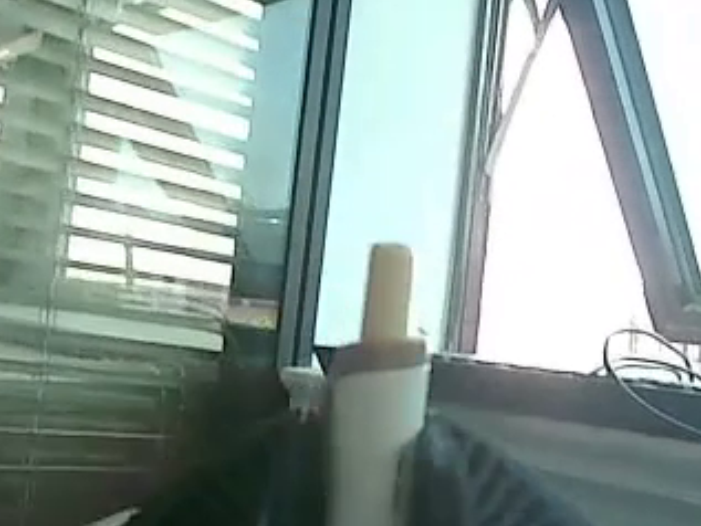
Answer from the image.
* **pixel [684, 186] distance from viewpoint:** 0.833 m
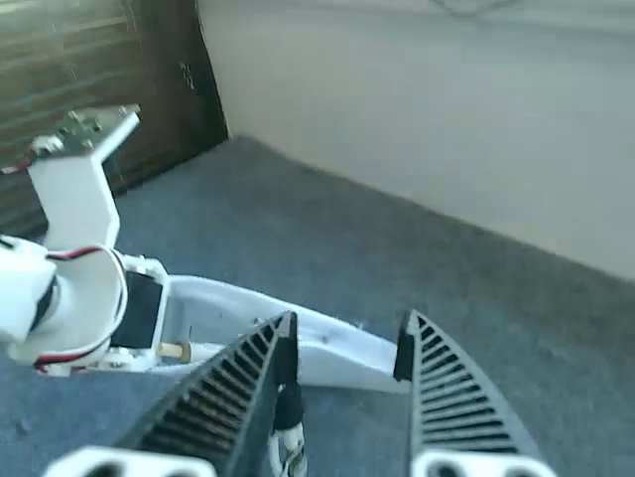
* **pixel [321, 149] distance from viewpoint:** 0.666 m
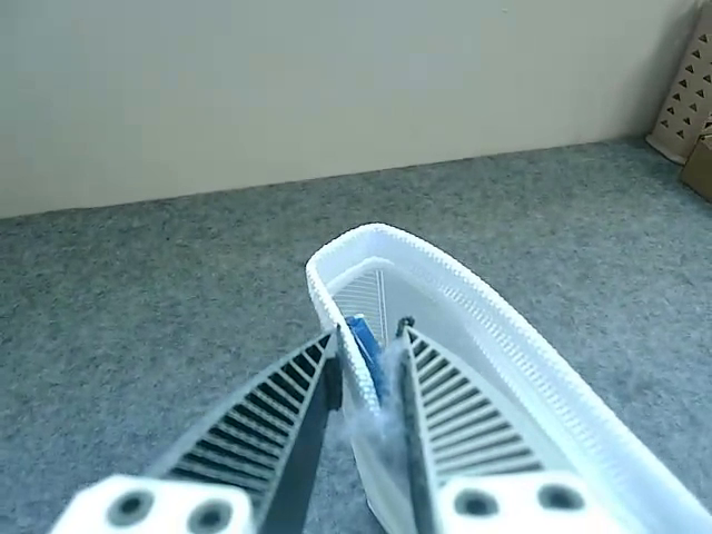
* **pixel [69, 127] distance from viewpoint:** 0.493 m
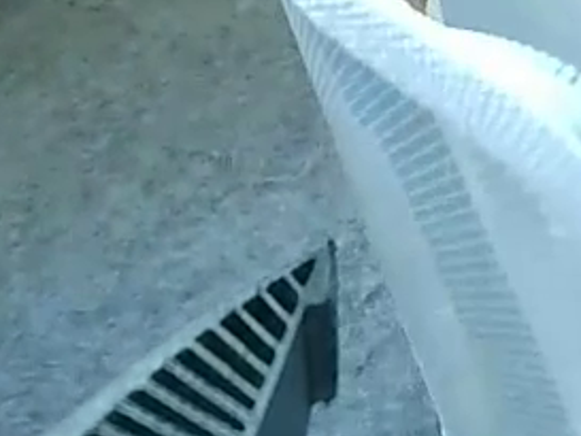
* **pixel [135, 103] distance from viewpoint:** 0.418 m
